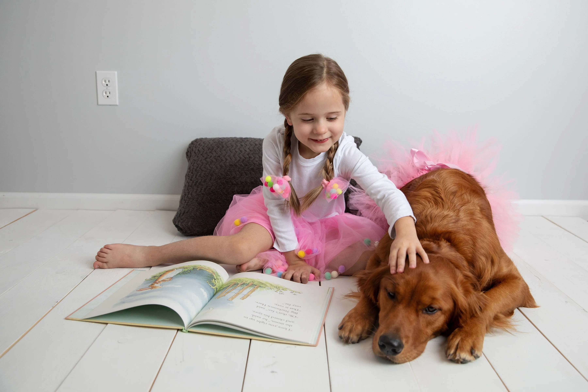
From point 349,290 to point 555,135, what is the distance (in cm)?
147

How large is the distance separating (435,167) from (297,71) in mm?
655

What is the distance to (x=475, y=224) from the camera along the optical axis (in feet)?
4.15

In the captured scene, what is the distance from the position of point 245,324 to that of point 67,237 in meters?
1.12

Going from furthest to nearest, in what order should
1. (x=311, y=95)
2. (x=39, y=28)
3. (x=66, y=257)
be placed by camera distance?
(x=39, y=28)
(x=66, y=257)
(x=311, y=95)

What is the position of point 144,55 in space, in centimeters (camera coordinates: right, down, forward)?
(-70, -66, 204)

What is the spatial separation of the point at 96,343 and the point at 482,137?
6.25 ft

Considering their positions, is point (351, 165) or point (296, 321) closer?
point (296, 321)

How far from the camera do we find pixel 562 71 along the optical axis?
208 cm

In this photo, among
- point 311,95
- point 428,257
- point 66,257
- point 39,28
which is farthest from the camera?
point 39,28

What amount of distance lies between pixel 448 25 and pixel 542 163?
86 centimetres

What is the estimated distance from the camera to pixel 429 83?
2.07m

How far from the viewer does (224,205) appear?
2.01 m

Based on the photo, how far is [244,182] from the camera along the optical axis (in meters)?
2.01

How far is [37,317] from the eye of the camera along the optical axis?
121 cm

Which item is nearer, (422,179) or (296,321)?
(296,321)

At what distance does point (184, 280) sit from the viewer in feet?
4.23

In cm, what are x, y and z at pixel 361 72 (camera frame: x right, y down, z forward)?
(32, -58, 205)

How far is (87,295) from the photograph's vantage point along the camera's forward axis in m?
1.35

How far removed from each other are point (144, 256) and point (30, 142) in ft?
3.60

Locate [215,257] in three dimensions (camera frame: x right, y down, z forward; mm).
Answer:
(-278, 220, 1544)

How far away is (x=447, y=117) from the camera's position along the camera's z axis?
2125 mm

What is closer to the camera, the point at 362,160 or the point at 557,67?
the point at 362,160
